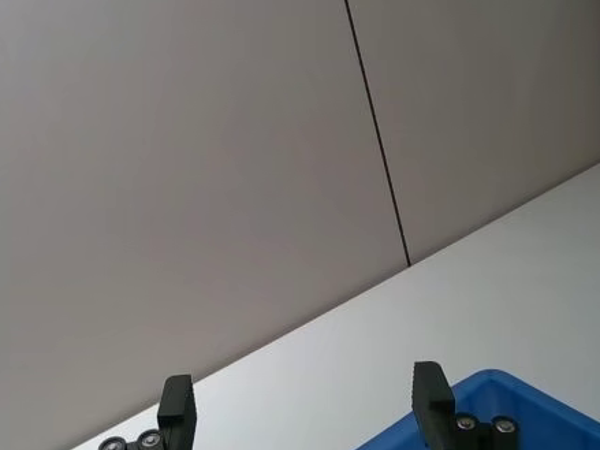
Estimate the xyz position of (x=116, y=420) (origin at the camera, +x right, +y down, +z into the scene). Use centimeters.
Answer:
(-17.6, 18.8, 51.5)

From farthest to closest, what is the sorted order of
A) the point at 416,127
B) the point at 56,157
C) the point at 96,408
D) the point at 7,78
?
1. the point at 416,127
2. the point at 96,408
3. the point at 56,157
4. the point at 7,78

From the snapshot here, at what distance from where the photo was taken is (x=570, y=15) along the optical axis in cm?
70.8

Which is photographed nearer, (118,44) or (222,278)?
(118,44)

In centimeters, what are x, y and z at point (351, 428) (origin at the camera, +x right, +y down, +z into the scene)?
(4.1, 16.2, 43.6)

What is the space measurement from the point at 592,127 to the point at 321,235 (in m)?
0.46

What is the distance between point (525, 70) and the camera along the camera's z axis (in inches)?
27.18

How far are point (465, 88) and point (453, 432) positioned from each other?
1.850 feet

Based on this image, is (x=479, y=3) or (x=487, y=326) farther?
(x=479, y=3)

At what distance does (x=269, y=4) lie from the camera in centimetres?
51.5

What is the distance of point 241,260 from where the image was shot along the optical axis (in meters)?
0.55

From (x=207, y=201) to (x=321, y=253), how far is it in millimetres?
147

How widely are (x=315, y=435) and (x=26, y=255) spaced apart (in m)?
0.28

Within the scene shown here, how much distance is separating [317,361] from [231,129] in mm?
240

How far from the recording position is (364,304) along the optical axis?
23.68 inches

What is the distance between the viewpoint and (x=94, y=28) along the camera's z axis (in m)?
0.44

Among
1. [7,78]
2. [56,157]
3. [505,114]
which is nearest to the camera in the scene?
[7,78]

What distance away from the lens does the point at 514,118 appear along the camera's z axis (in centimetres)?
69.9

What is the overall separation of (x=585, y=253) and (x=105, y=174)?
0.50 m

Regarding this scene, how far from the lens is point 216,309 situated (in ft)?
1.79

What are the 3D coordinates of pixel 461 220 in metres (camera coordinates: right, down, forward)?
(0.203, -0.006, 0.692)

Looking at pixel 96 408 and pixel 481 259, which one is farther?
pixel 481 259

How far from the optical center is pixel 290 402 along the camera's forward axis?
0.48 m
